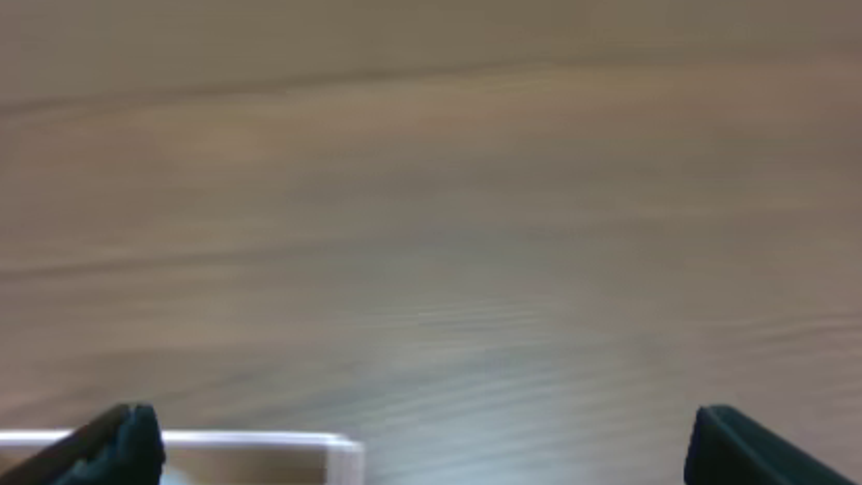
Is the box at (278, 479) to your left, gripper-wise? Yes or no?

yes

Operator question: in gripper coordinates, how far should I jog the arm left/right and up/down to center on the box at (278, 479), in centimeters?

8 cm to the left, then 24 cm down

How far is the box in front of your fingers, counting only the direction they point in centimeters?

21 cm

